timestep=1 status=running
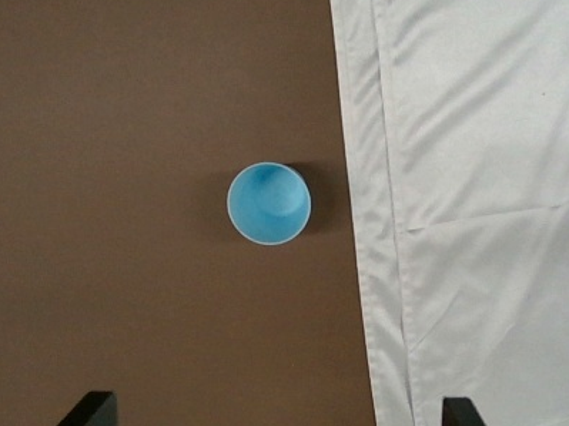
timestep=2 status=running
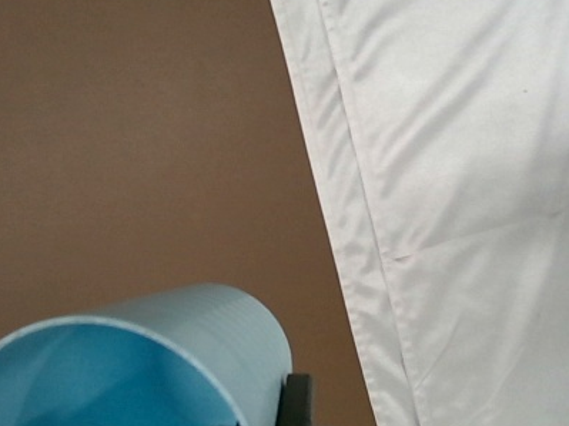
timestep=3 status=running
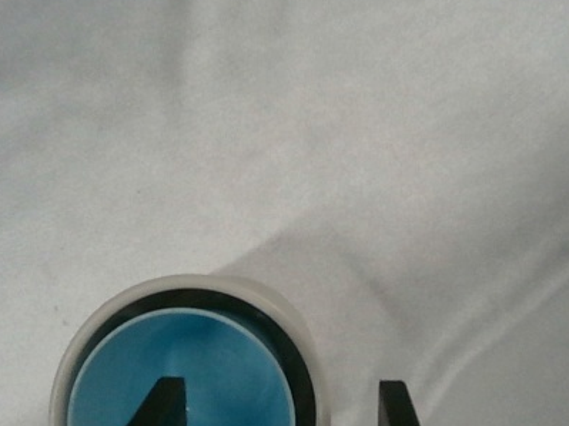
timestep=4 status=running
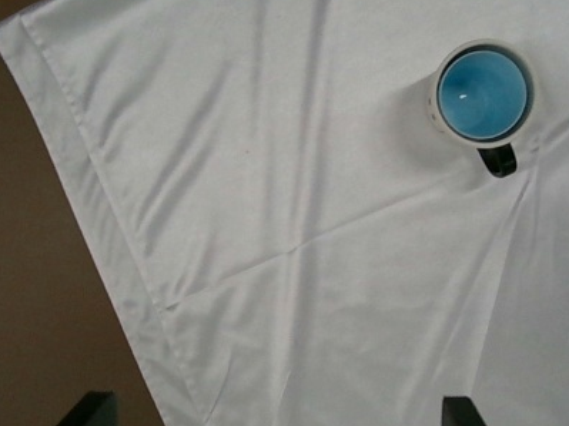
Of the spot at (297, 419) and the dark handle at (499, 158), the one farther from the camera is the spot at (297, 419).
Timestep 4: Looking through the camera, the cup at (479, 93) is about 483 millimetres away.
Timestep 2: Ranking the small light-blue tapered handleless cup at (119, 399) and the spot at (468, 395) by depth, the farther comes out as the spot at (468, 395).
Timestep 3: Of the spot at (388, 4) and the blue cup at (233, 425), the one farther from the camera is the spot at (388, 4).
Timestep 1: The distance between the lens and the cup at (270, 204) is 586 millimetres.
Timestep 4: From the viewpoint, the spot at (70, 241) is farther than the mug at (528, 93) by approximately 147 millimetres.
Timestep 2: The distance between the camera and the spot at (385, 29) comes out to 485 millimetres.
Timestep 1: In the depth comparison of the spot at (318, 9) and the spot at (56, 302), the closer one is the spot at (318, 9).
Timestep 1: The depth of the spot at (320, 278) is 599 millimetres.
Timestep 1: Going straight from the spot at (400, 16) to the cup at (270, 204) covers 231 millimetres.
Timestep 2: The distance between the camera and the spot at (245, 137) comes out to 520 millimetres.
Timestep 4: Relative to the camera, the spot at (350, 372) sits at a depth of 598 millimetres.
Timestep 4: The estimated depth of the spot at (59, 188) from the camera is 615 millimetres.
